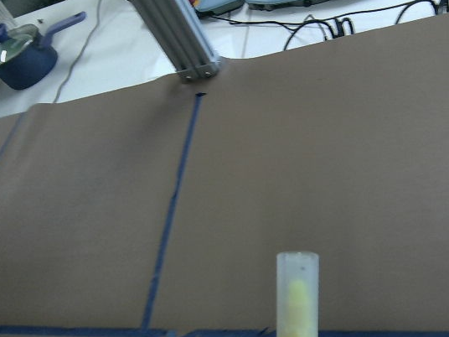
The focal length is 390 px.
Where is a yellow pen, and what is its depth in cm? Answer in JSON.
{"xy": [296, 266], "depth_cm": 14.3}
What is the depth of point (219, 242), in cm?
42.5
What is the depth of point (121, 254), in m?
0.462
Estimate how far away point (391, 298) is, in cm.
33.2
